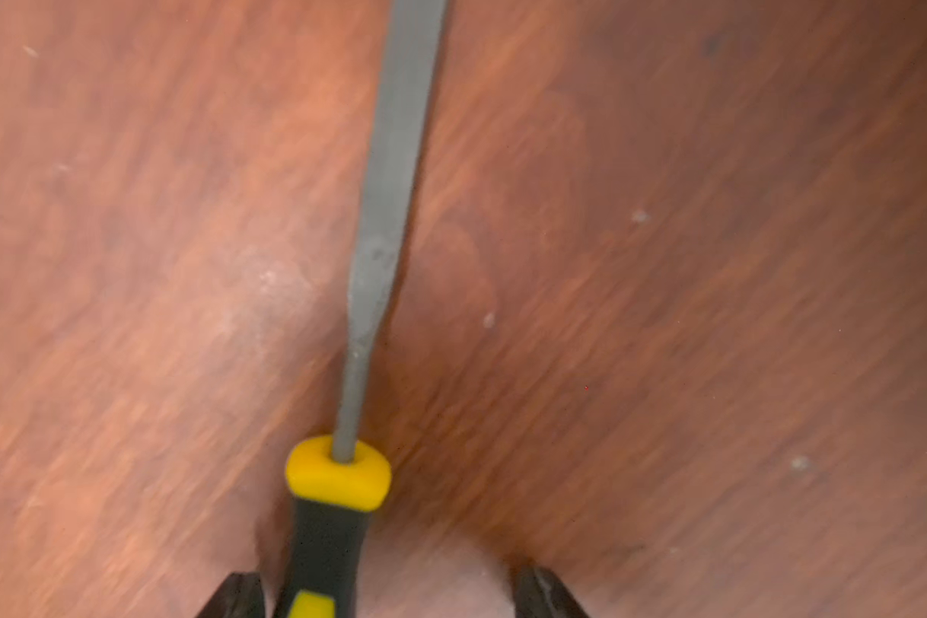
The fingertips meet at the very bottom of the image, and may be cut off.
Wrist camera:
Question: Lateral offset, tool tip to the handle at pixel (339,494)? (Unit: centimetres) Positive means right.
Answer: -1.0

